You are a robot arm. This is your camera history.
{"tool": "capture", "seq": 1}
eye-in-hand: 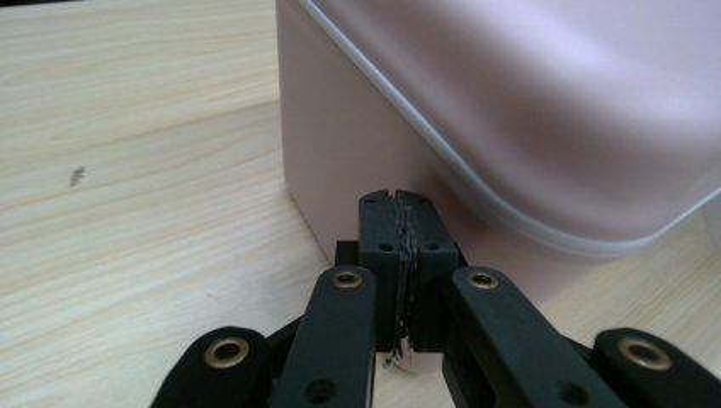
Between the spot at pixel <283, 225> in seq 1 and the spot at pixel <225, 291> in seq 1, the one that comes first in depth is the spot at pixel <225, 291> in seq 1.
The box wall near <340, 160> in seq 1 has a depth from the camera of 14.7 cm.
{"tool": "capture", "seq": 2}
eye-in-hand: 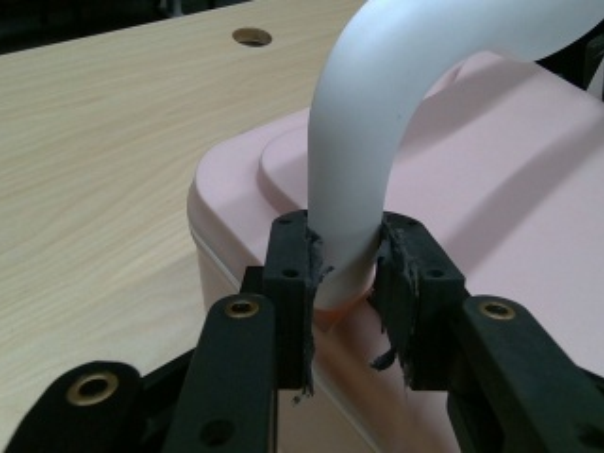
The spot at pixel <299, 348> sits 7.7 cm from the camera.
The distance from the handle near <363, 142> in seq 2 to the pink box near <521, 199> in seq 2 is 10.9 cm.
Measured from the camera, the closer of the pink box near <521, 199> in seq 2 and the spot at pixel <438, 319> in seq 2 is the spot at pixel <438, 319> in seq 2.
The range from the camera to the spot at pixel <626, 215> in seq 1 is 7.5 cm.
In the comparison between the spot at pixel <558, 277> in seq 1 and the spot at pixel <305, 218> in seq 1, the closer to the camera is the spot at pixel <558, 277> in seq 1.
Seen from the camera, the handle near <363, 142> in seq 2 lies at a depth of 8.3 cm.
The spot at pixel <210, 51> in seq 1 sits 31.2 cm from the camera.
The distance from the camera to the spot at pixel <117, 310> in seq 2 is 26.3 cm.
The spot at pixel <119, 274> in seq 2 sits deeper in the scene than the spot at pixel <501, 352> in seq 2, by 21.9 cm.
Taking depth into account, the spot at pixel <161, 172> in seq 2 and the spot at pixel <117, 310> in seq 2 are 12.7 cm apart.
